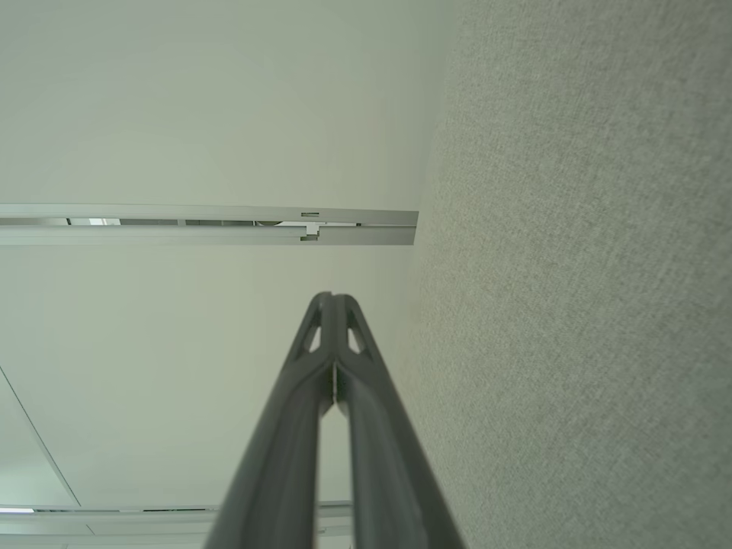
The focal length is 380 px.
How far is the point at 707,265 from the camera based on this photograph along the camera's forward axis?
0.435ft

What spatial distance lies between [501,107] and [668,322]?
0.556 ft

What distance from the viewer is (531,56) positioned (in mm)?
225

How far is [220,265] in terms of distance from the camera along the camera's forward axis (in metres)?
0.641

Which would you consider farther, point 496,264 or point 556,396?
point 496,264

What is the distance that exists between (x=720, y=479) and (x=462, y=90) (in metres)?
0.292

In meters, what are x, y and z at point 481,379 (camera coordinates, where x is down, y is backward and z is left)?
(0.074, -0.276, -0.080)

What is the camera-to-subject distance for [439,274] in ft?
1.170

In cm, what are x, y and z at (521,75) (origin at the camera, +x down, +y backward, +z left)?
(-11.9, -23.3, -9.2)

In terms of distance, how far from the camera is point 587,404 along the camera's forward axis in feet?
0.597

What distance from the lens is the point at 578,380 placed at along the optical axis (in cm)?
18.8

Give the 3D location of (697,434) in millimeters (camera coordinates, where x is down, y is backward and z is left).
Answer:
(54, -136, -111)

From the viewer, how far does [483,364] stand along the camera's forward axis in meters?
0.271

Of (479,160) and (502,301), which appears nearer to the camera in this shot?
(502,301)

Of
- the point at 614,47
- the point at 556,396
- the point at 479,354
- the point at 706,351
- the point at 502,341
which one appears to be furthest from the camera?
the point at 479,354

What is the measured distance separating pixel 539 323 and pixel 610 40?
0.443 ft

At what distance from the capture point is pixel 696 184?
5.35 inches

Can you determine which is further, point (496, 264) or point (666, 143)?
point (496, 264)

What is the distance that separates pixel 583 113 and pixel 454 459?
0.267 m

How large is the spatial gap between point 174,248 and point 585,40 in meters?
0.615

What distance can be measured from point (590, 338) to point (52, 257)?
773 mm

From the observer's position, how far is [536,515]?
0.711ft

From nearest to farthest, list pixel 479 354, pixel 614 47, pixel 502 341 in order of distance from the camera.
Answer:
pixel 614 47 < pixel 502 341 < pixel 479 354
